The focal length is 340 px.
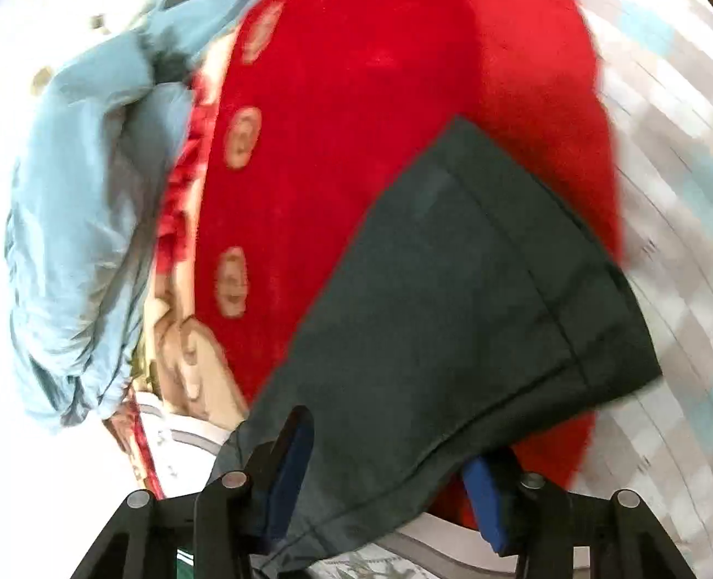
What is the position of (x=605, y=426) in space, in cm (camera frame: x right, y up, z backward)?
(7.8, -4.1, -7.8)

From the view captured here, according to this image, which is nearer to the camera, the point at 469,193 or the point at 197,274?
the point at 469,193

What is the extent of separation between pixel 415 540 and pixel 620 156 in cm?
16.6

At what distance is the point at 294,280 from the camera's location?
0.165 meters

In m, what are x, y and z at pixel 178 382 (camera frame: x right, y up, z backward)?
(-0.153, -0.074, -0.252)

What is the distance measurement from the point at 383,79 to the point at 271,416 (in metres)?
0.168

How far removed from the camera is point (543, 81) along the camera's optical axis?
9.2cm

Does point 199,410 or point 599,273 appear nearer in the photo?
point 599,273

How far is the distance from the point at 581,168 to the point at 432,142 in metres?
0.057

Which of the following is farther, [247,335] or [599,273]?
[247,335]

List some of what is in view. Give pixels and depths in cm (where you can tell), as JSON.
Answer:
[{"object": "red blanket", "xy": [384, 64], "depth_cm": 13.4}, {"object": "light blue quilt", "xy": [88, 201]}]

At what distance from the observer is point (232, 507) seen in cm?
6.3

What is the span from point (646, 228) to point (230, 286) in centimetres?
21.0

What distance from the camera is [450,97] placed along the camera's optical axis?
0.115 metres

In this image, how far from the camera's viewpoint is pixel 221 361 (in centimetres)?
21.0

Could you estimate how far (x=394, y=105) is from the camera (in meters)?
0.131

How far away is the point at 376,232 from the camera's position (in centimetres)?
12.8

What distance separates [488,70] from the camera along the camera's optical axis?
0.344 ft
